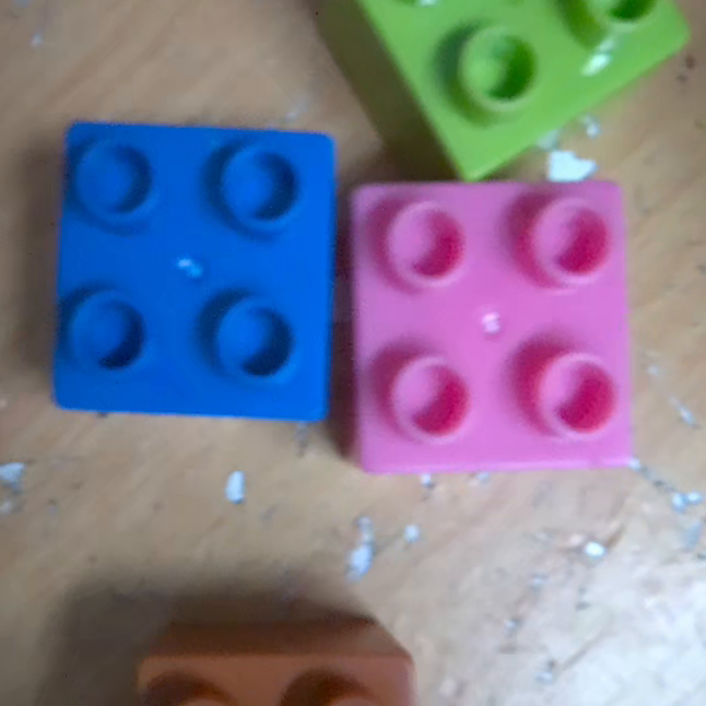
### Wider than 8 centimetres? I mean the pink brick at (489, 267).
no

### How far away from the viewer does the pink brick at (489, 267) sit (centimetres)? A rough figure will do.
8 centimetres

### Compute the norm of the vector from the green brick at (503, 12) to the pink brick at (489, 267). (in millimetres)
28 millimetres

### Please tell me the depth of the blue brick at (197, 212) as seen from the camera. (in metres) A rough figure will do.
0.08 metres

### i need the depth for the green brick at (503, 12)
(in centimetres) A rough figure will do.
8 centimetres

